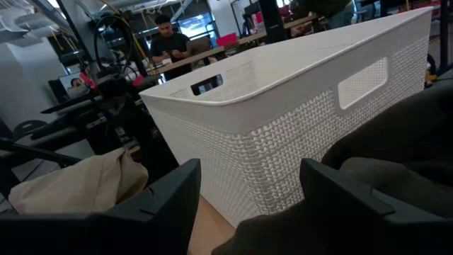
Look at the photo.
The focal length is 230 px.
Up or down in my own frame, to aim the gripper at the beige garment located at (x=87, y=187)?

The gripper should go down.

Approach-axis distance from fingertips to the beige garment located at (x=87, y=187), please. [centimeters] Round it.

Close to 25 centimeters.

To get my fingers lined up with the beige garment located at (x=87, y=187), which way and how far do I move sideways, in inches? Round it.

From here, 10 inches to the left.

